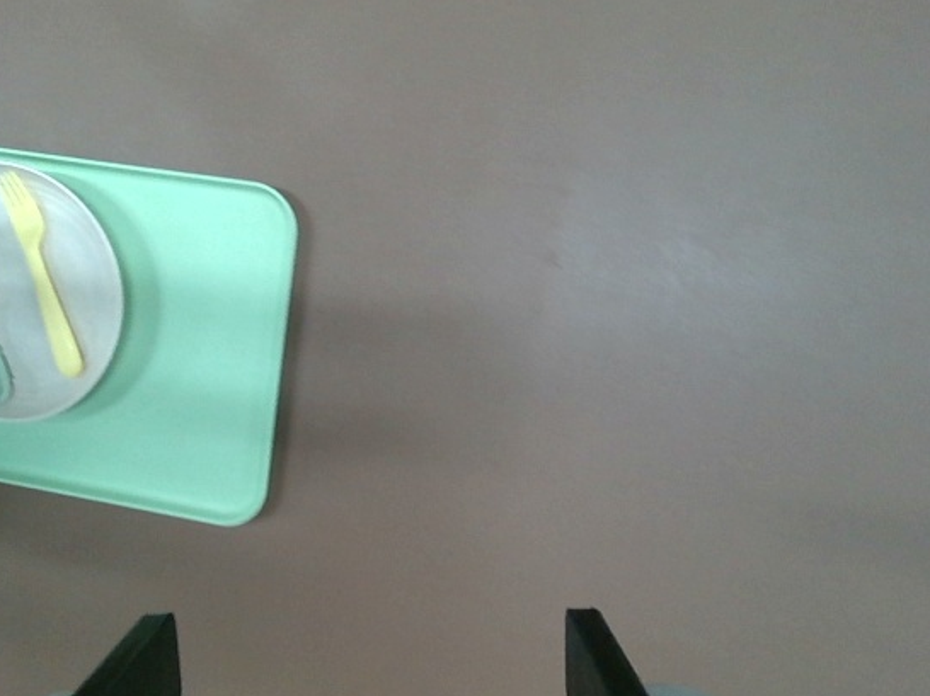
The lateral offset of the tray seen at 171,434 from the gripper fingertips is 0.179 m left.
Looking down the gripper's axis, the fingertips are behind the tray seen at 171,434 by 0.355 m.
